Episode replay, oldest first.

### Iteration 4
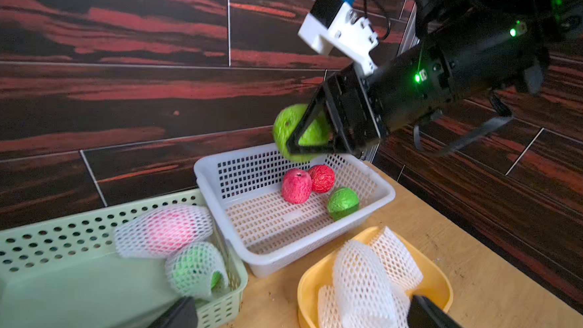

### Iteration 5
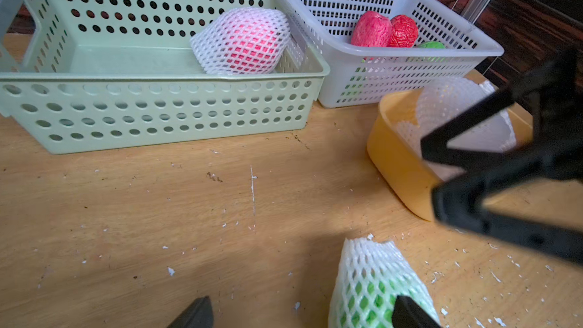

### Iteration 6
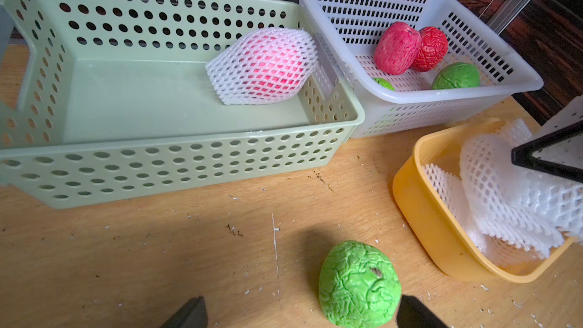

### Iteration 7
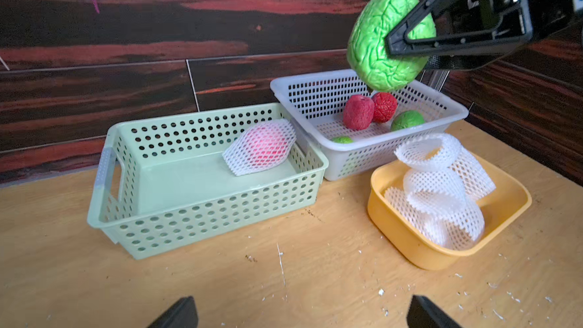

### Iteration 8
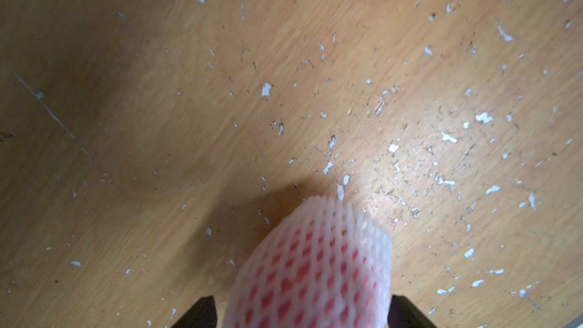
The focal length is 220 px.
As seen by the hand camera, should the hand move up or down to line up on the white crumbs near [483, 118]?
Head up to aim at the white crumbs near [483, 118].
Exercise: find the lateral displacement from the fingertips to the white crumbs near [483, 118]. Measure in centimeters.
That's 12 cm right.
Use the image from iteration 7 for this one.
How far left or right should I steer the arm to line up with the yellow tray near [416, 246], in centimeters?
16 cm right to line up with the yellow tray near [416, 246].
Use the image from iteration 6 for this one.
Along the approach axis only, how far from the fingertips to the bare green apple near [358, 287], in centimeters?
That'd be 5 cm.
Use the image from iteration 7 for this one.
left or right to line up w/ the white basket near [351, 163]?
Hmm, right.
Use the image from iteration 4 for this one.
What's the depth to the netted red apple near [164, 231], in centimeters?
It's roughly 33 cm from the lens.
